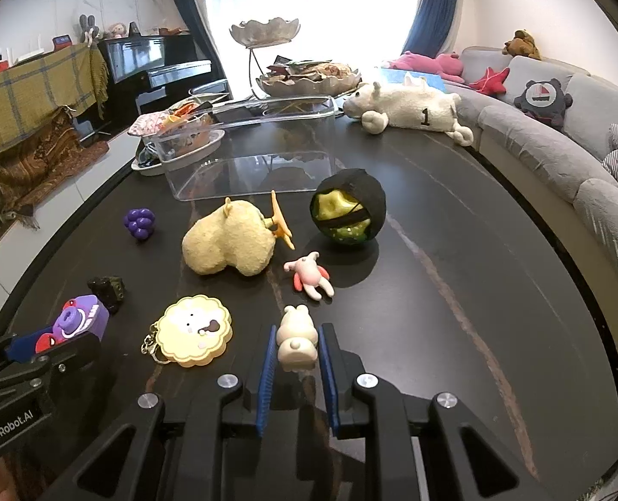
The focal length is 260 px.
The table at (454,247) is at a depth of 22.2 centimetres.
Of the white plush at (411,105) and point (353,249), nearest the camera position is point (353,249).
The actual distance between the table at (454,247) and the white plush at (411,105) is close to 39.9 centimetres.
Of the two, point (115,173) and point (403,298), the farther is point (115,173).
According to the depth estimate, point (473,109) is 100.0 centimetres from the camera.
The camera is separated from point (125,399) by 12.7 centimetres.
